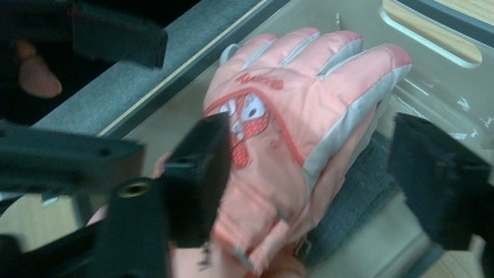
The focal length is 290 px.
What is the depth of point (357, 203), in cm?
20.2
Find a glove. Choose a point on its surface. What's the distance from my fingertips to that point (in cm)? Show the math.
Where the fingertips would meet: at (305, 138), depth ≈ 11.2 cm
Glove: at (299, 87), depth ≈ 15.5 cm
Forward = object depth - fingertip depth = 15.5 - 11.2 = 4.3 cm
Right of the fingertips ≈ 0.0 cm
Down from the fingertips ≈ -2.4 cm
Distance = √(forward² + right² + down²) = √(4.3² + 0.0² + (-2.4)²) = 4.9 cm
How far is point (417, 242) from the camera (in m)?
0.196
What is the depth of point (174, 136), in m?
0.249
